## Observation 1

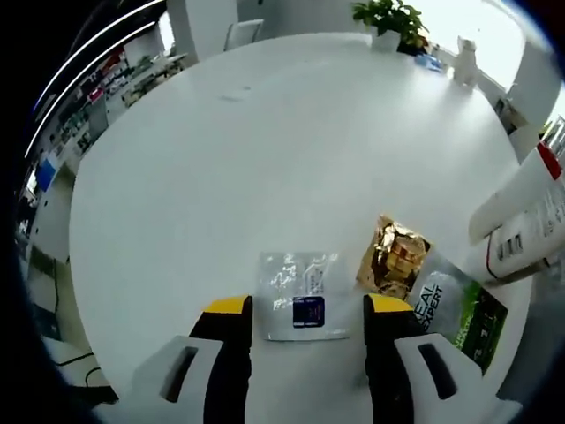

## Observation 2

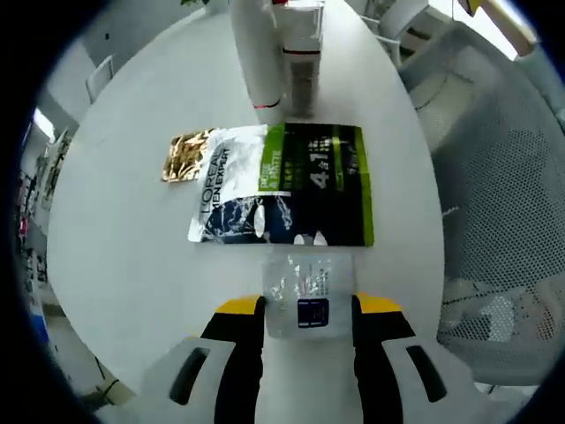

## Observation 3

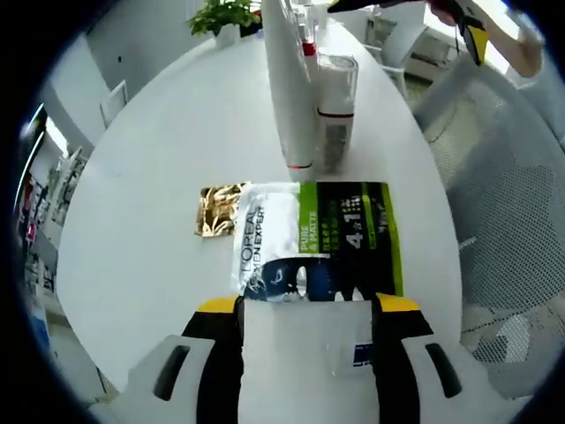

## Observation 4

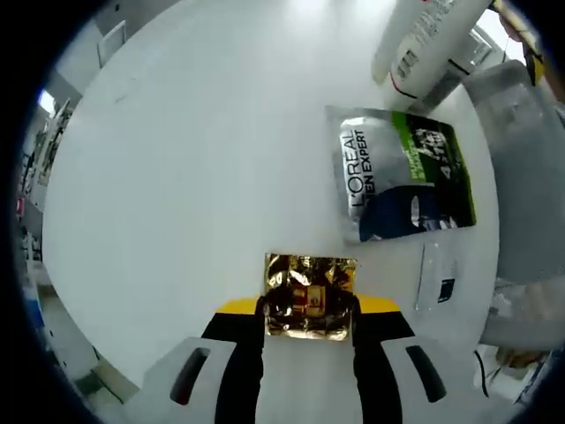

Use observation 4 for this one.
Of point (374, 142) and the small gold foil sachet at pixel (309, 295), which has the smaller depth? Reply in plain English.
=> The small gold foil sachet at pixel (309, 295) is the nearer one.
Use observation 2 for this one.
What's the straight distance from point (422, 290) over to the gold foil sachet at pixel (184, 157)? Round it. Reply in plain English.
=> They're about 27 cm apart.
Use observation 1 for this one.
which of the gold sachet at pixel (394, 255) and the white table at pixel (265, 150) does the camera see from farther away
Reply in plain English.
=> The white table sits farther back.
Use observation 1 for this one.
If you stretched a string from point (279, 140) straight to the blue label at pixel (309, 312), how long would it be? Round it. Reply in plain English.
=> About 17 cm, straight-line.
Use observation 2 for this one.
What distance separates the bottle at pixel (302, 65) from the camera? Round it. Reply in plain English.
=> Approximately 11 cm.
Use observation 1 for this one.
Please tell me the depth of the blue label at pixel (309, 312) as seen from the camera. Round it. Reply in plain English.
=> Looks like 12 cm.
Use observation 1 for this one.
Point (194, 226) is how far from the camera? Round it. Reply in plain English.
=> Roughly 15 cm from the viewpoint.
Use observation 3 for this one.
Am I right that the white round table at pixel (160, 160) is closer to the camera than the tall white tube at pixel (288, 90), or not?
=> No
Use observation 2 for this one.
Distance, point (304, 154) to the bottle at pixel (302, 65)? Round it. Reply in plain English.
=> I get 8 cm.
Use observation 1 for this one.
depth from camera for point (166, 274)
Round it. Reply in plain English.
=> Somewhere near 13 cm.
